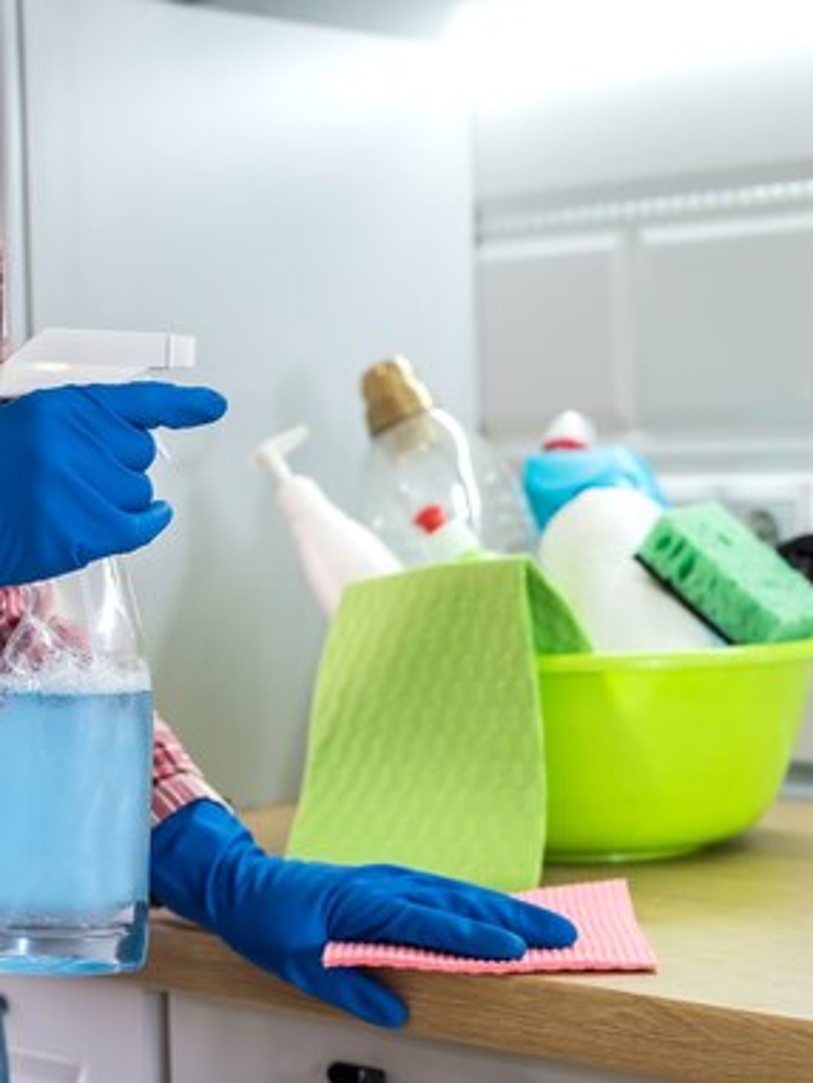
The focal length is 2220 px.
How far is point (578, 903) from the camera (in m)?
1.063
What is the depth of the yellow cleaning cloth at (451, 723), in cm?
128.3
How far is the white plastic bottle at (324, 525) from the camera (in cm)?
143.8
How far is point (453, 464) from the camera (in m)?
1.542
